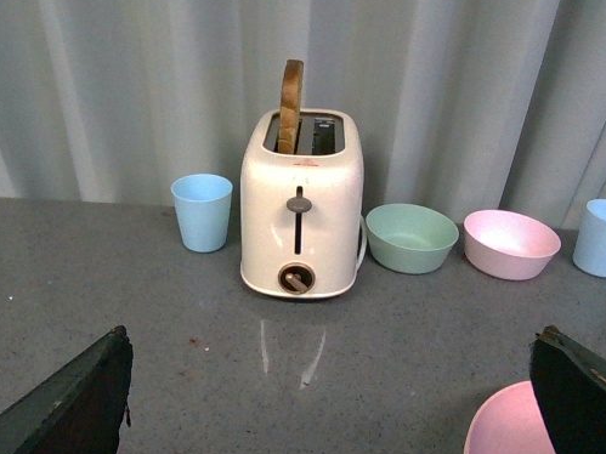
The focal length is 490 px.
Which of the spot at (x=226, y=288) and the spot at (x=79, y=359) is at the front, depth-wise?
the spot at (x=79, y=359)

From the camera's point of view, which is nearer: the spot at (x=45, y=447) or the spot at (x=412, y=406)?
the spot at (x=45, y=447)

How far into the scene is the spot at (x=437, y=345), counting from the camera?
roughly 50.6 cm

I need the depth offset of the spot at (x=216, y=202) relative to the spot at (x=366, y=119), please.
roughly -9.9 cm

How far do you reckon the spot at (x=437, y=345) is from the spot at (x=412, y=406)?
roughly 9.1 cm

